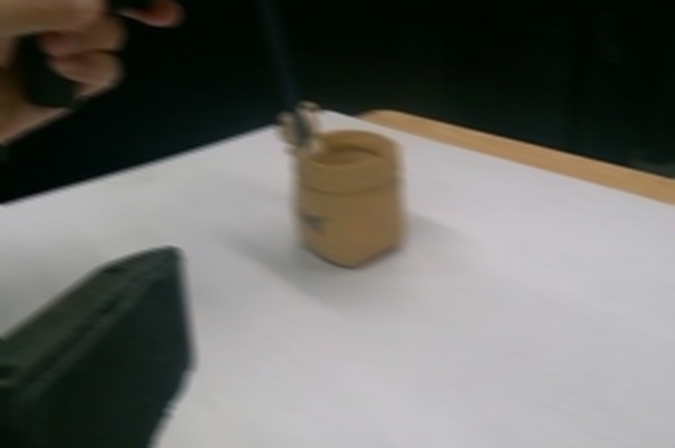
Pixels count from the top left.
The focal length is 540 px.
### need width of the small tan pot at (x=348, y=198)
7.4 cm

